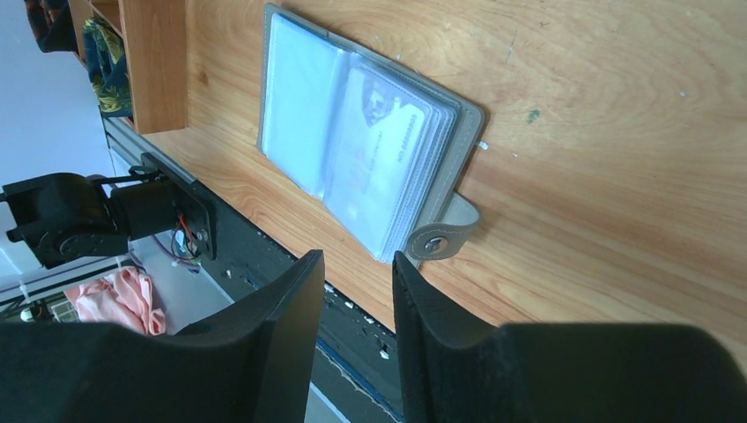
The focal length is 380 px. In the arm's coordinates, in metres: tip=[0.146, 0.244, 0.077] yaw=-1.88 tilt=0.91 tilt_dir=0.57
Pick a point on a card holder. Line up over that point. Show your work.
Card holder: at (369, 134)
Going straight down, the gripper lands at: (417, 231)
Gap right in the picture ≈ -0.041 m
Gap up in the picture ≈ 0.039 m
Picture right, in the arm's axes = (cos(yaw), sin(yaw)) = (cos(-1.88), sin(-1.88)) = (-0.304, -0.953)
Picture up, in the arm's axes = (-sin(yaw), cos(yaw)) = (0.953, -0.304)
Move = gap right × picture right + gap up × picture up = -0.041 × (-0.304, -0.953) + 0.039 × (0.953, -0.304) = (0.050, 0.027) m
Goal = tip + move = (0.146, 0.244) + (0.050, 0.027) = (0.196, 0.271) m
Length of the move = √(0.050² + 0.027²) = 0.057 m
Already lined up (within 0.02 m)? 0.057 ≥ 0.02, so no
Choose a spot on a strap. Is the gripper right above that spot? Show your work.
Strap: at (437, 240)
Going straight down, the gripper lands at: (417, 231)
Gap right in the picture ≈ 0.007 m
Gap up in the picture ≈ -0.004 m
Picture right, in the arm's axes = (cos(yaw), sin(yaw)) = (cos(-1.88), sin(-1.88)) = (-0.304, -0.953)
Picture up, in the arm's axes = (-sin(yaw), cos(yaw)) = (0.953, -0.304)
Move = gap right × picture right + gap up × picture up = 0.007 × (-0.304, -0.953) + (-0.004) × (0.953, -0.304) = (-0.006, -0.005) m
Goal = tip + move = (0.146, 0.244) + (-0.006, -0.005) = (0.140, 0.239) m
Length of the move = √((-0.006)² + (-0.005)²) = 0.008 m
Lined up (within 0.02 m)? 0.008 < 0.02, so yes
